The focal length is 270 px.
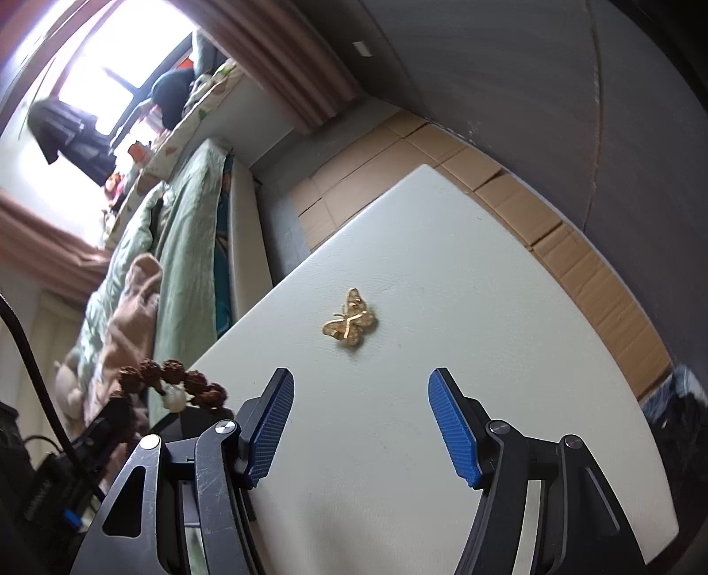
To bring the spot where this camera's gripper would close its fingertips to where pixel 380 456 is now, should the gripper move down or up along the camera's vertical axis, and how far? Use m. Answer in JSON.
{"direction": "down", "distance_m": 0.060}

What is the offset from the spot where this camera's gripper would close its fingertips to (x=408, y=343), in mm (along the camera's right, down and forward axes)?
(32, -11, 44)

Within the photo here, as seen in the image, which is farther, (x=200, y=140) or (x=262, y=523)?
(x=200, y=140)

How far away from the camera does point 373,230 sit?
0.733 ft

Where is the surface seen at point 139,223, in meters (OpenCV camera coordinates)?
(-0.710, -0.266, 0.646)

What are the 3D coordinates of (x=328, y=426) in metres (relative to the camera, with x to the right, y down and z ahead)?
(-0.021, 0.087, 0.182)

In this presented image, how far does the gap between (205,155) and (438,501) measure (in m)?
1.337

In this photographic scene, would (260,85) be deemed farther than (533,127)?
Yes

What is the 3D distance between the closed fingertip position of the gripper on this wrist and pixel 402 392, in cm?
4.7

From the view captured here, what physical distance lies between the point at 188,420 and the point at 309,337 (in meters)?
0.138

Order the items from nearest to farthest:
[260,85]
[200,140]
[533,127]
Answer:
1. [533,127]
2. [260,85]
3. [200,140]

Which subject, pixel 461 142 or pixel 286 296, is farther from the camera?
pixel 461 142

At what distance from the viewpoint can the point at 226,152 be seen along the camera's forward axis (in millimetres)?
1160

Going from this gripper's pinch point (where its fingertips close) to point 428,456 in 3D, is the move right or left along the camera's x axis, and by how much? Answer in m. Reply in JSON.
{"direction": "right", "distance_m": 0.040}

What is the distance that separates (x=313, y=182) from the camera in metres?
1.147

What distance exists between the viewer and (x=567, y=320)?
120 mm

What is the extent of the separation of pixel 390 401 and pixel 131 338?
538 millimetres

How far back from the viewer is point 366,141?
3.500 feet

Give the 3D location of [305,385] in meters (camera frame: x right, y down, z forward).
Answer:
(-0.042, 0.063, 0.207)

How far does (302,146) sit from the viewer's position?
1.363 meters

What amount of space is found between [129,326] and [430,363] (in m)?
0.572

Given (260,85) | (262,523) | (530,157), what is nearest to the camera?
(262,523)

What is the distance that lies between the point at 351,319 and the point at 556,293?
0.139 metres

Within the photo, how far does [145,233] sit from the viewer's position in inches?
25.31

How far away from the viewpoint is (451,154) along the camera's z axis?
2.587ft

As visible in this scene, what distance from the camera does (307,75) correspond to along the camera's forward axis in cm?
100.2

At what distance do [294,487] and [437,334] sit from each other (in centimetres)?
16.1
